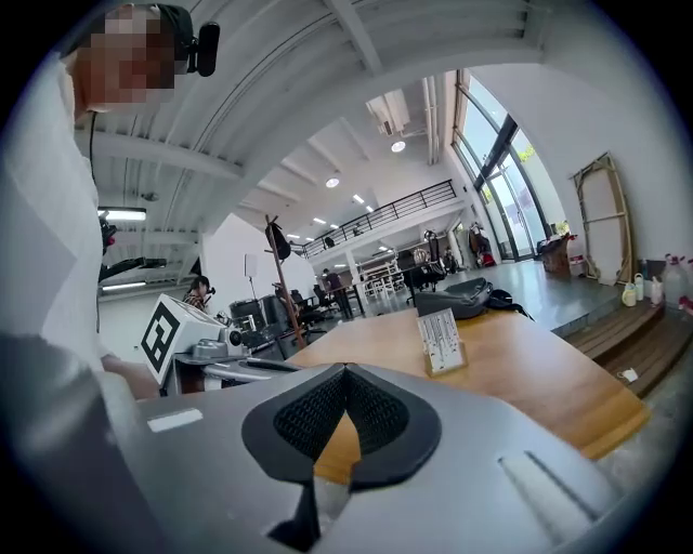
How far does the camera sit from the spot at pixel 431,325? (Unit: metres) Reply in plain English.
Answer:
Judging by eye, the spot at pixel 431,325 is 0.35 metres from the camera.
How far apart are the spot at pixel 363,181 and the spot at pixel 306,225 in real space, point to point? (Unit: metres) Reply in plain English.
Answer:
Taking depth into account, the spot at pixel 363,181 and the spot at pixel 306,225 are 3.07 metres apart.
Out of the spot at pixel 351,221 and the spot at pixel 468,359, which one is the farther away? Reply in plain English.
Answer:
Of the two, the spot at pixel 351,221 and the spot at pixel 468,359, the farther is the spot at pixel 351,221.
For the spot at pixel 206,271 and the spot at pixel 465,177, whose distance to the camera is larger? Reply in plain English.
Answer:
Ranking the spot at pixel 206,271 and the spot at pixel 465,177 by depth, the farther comes out as the spot at pixel 465,177.
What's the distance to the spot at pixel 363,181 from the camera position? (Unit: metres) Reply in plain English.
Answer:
The distance between the camera and the spot at pixel 363,181 comes out to 5.98 metres.
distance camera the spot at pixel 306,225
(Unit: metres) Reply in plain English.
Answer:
The spot at pixel 306,225 has a depth from the camera of 7.00 metres.
